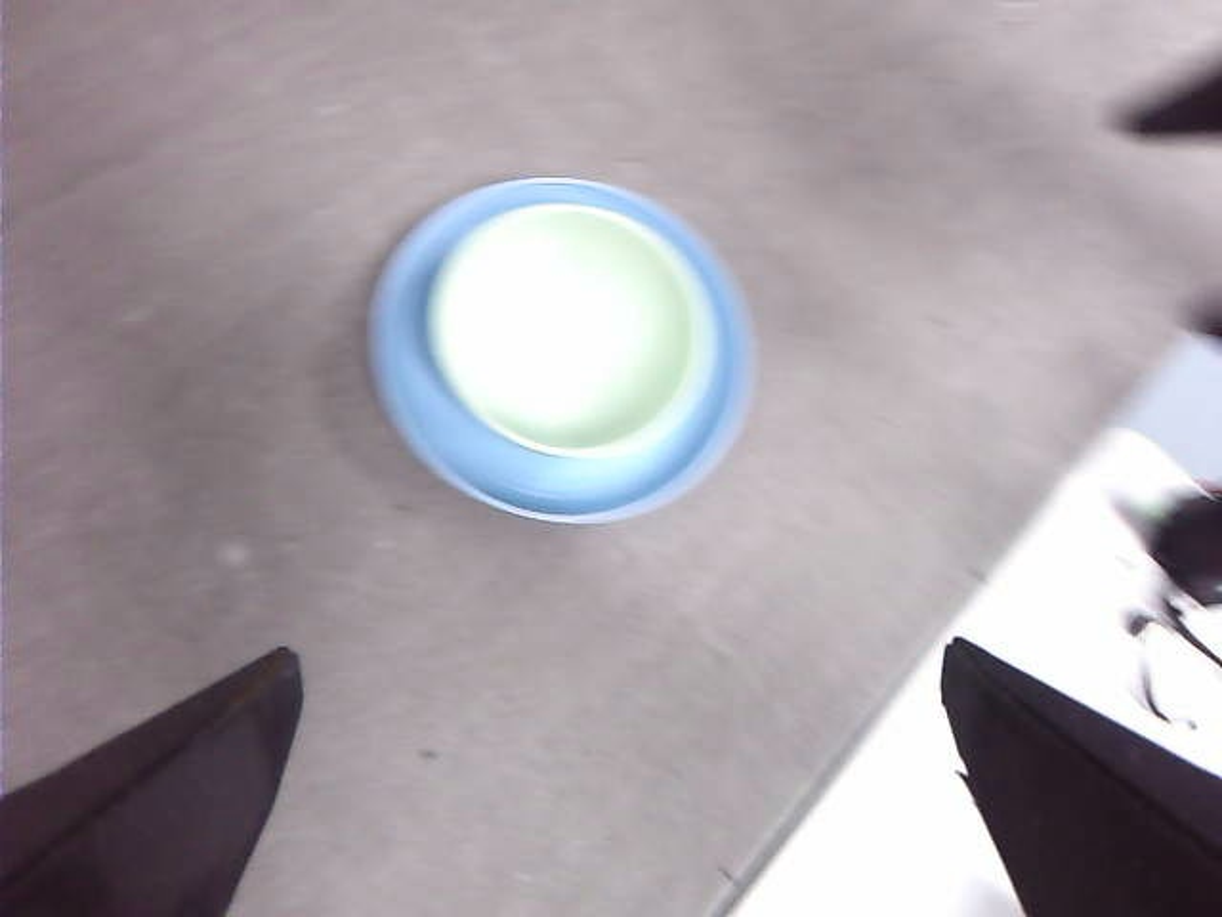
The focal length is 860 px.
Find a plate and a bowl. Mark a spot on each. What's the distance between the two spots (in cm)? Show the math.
Plate: at (405, 392), depth ≈ 45.4 cm
Bowl: at (569, 325), depth ≈ 49.8 cm
Gap across the image ≈ 9.3 cm
Depth gap = 49.8 - 45.4 = 4.4 cm
Distance = √(gap across the image² + depth gap²) = √(9.3² + 4.4²) = 10.3 cm
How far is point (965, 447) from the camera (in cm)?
52.7
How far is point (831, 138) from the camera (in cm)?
57.5
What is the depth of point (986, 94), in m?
0.612
